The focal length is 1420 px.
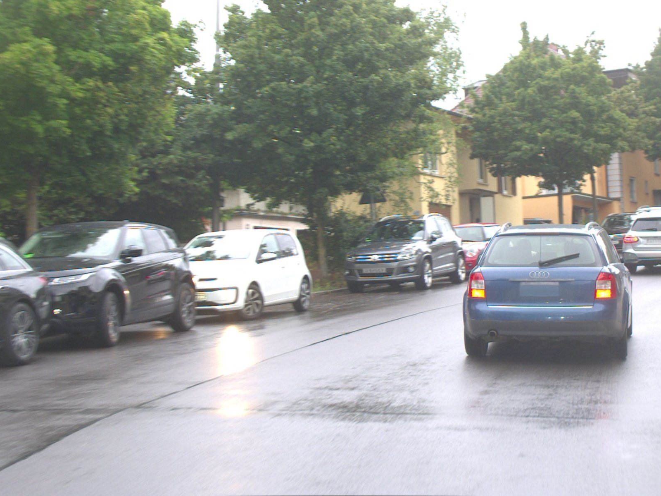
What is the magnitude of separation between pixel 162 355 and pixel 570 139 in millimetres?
37296

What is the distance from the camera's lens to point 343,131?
31163 mm

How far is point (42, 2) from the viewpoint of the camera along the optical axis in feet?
68.8

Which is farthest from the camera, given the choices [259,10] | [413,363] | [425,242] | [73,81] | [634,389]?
[259,10]

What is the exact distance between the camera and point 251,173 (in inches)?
1322

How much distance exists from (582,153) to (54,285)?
3841 cm

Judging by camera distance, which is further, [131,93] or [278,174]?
[278,174]

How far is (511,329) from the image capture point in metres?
14.1

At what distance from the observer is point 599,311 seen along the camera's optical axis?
13.9 meters

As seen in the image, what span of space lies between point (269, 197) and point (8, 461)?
87.6 ft

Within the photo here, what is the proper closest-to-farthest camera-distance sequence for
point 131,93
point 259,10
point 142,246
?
point 142,246 → point 131,93 → point 259,10

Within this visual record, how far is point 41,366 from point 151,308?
3.22 m

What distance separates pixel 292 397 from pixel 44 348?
15.0 ft

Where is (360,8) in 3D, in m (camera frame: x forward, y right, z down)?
(31.59, 0.68, -5.30)

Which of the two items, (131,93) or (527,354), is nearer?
(527,354)

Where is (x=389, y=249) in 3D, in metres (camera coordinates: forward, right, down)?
(30.53, 1.28, 0.02)

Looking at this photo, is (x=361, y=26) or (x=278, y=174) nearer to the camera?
(x=361, y=26)

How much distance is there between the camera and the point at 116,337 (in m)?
17.7

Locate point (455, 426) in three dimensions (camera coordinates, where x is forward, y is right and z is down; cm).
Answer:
(1042, 92, 131)

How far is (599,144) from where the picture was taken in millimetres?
51825

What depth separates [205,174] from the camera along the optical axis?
35207 mm

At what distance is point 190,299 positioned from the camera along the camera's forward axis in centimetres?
2011

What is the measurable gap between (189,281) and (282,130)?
1186 centimetres
